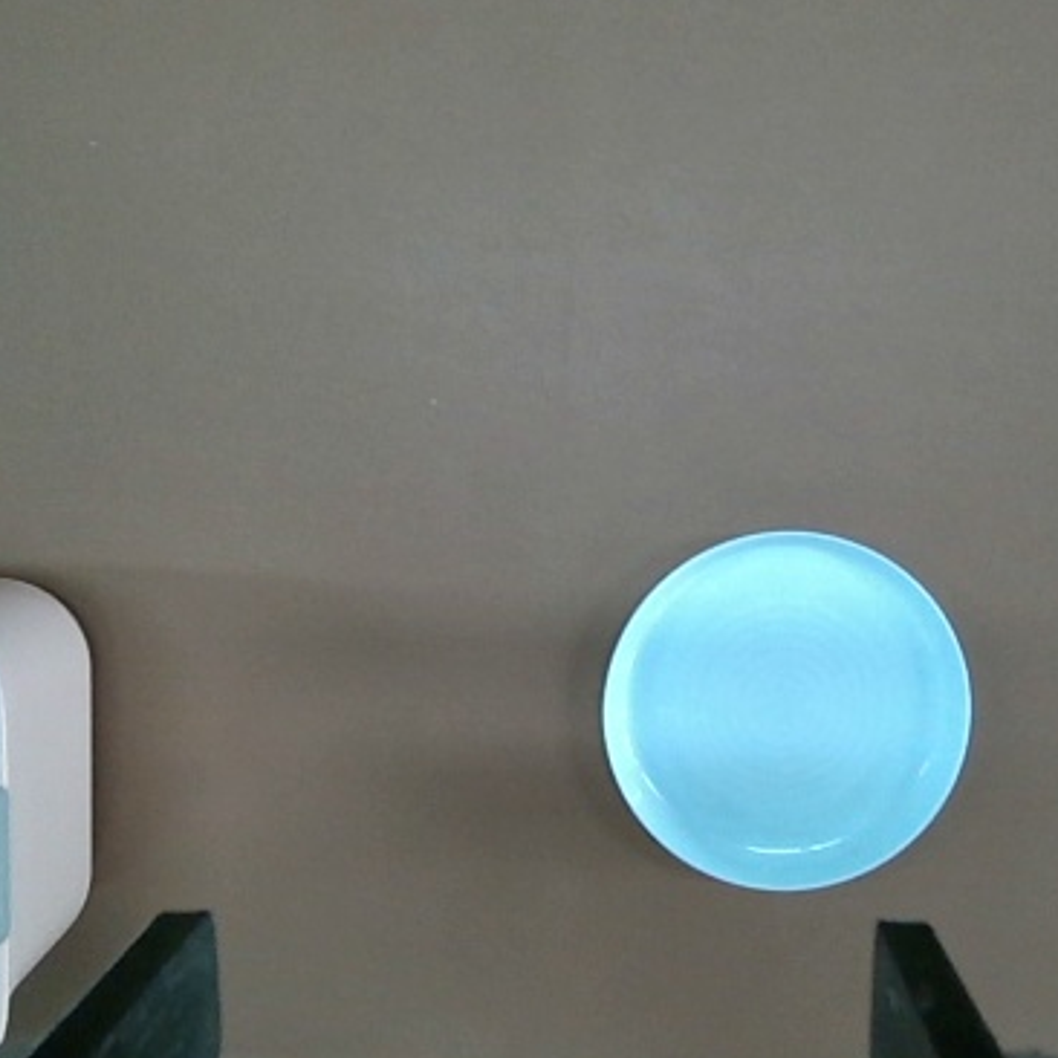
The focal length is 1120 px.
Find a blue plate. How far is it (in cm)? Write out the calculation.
Location: (784, 700)
Edge pixels: (605, 711), (969, 711)
Apparent span = 969 − 605 = 364 px
Actual span ≈ 18.6 cm
Depth = focal length × actual span ÷ apparent span = 1120 × 18.6 ÷ 364 = 57.2 cm
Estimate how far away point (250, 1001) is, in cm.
59.5
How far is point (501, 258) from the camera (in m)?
0.565
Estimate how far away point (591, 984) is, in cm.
59.4
